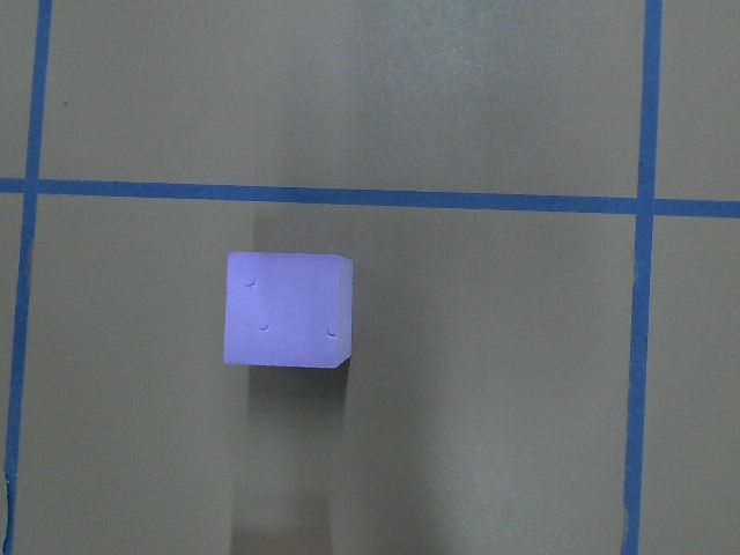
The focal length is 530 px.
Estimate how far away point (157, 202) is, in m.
0.356
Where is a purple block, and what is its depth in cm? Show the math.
Pixel: (289, 301)
Opposite edges: (287, 366), (290, 253)
Apparent size = sqrt((290 - 287)^2 + (366 - 253)^2) = 113 px
Real size ≈ 6.0 cm
Distance from the camera = focal length * real size / apparent size = 530 * 6.0 / 113 = 28.1 cm
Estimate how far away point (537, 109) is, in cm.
33.3
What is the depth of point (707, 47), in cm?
32.4
